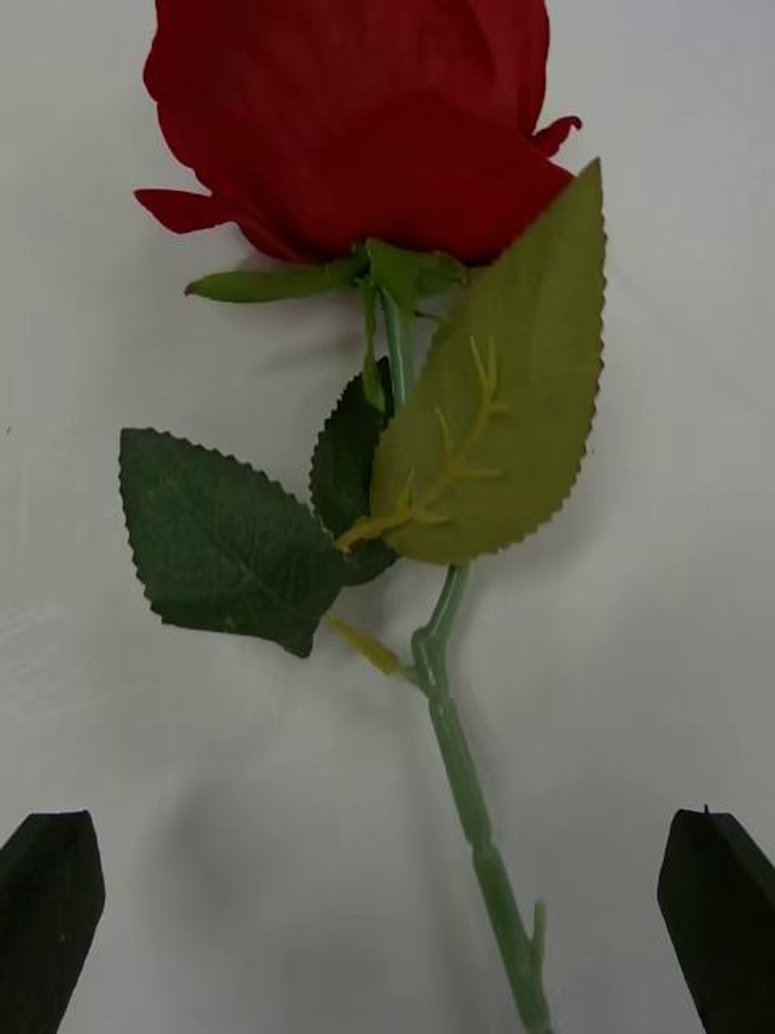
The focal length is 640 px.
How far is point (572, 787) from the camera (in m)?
0.146
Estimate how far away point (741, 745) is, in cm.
15.4
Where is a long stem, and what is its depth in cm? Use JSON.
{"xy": [523, 960], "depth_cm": 13.5}
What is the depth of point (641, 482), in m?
0.164
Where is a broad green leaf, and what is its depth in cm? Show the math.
Position in the image: (197, 537)
Opposite edges: (124, 512), (338, 591)
Size in the image = √((338 - 124)² + (591 - 512)²) = 228 px
True size ≈ 4.0 cm
Depth = focal length · true size / size in the image = 640 · 4.0 / 228 = 11.2 cm
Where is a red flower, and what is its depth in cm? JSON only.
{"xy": [305, 131], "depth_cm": 11.3}
